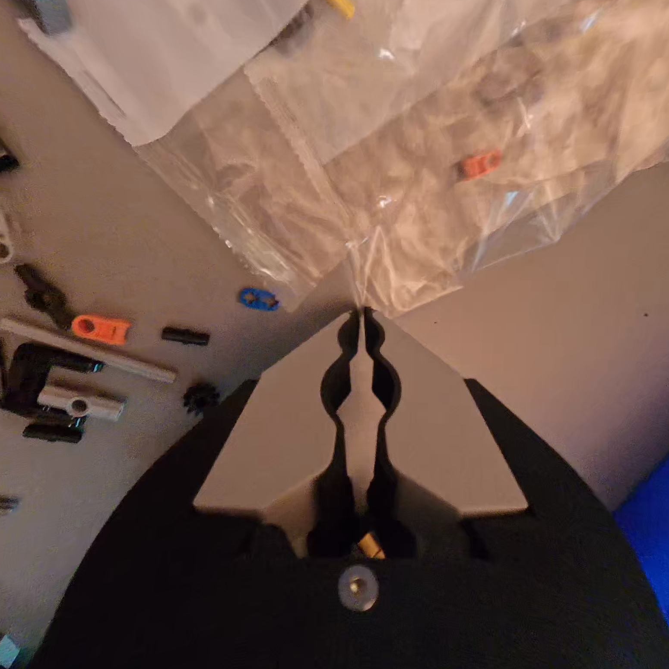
Camera-to-point at (476,402) range (mm)? Answer: Around 84 millimeters
Could you work out the distance between the point at (380,281) and the point at (476,402) (mm)? Answer: Around 82 millimeters
how far between the point at (248,510) and the point at (197,377)
Use mm. Answer: Around 91 millimeters
Distance of the point at (663,17) from the lens (mm)? Answer: Around 148 millimeters
Which of the point at (80,90) and the point at (248,510) is at the greater distance from the camera? Answer: The point at (80,90)
How far back from the lens is the point at (380,281) (mm)? Answer: Around 154 millimeters
How far into the scene is the point at (197,377), counting from the camera (mm)? Answer: Around 144 millimeters
